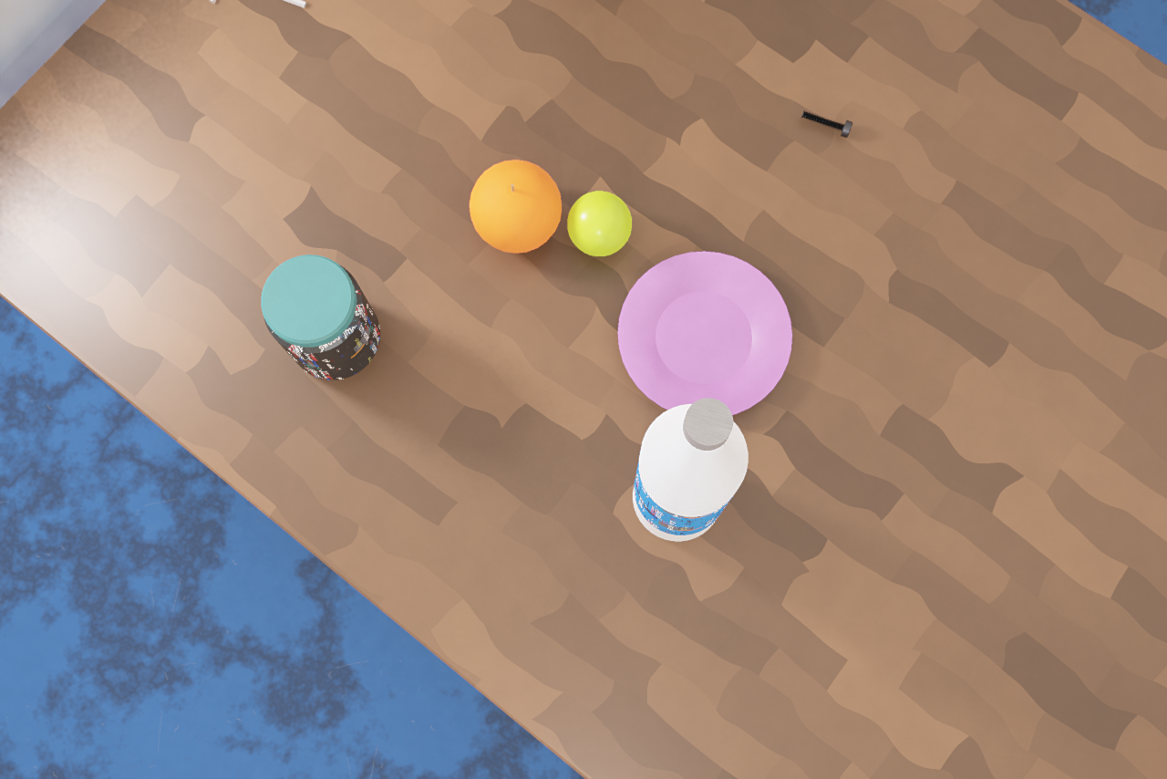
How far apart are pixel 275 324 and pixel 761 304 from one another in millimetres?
414

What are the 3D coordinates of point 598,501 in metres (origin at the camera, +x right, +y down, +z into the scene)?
(0.013, 0.095, 1.051)

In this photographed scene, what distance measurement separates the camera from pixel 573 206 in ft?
3.519

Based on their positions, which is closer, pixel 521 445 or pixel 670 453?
pixel 670 453

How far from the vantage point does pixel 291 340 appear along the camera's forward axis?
3.186ft

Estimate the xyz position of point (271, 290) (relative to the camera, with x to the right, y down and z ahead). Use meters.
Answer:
(-0.248, -0.079, 0.980)

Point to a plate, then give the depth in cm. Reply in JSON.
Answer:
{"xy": [705, 332], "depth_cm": 108.1}

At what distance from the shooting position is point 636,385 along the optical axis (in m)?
1.059

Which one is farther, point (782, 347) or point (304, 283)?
point (782, 347)

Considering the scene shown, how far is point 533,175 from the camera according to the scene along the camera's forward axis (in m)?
1.049

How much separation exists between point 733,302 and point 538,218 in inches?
7.43

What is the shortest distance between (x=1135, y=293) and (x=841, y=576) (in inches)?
14.49

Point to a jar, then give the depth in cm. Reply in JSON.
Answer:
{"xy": [320, 316], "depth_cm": 97.4}

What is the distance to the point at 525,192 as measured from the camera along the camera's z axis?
1.040 m

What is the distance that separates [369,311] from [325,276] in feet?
0.203

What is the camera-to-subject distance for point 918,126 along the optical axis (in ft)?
3.709

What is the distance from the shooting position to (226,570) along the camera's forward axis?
185.2cm

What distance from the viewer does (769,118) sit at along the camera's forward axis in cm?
113.4

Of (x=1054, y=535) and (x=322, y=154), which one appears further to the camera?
(x=322, y=154)
